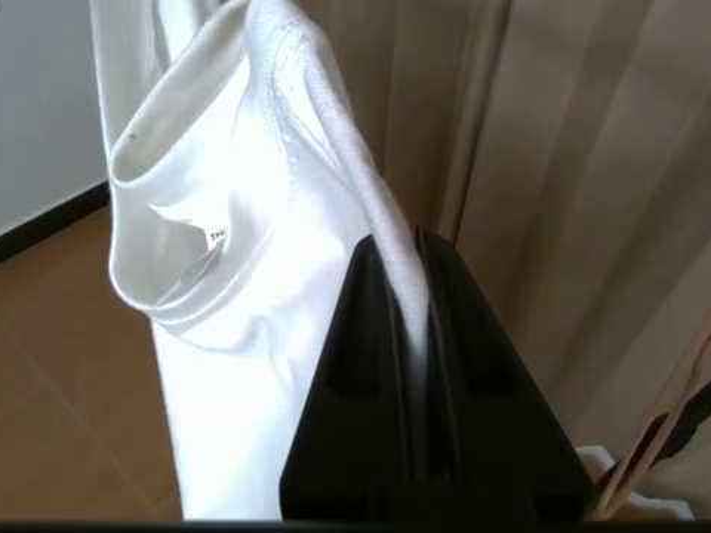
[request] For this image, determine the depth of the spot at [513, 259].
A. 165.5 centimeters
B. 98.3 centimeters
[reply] B.
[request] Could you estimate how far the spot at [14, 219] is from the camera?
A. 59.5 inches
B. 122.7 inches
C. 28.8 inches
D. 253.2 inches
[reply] A.
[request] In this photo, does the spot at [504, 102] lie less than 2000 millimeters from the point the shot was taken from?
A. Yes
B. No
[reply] A.
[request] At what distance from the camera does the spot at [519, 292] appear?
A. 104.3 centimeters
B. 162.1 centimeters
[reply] A.
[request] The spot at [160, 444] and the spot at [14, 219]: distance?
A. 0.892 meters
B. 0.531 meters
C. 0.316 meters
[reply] A.
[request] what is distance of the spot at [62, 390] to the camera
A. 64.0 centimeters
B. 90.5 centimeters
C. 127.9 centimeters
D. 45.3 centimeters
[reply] C.
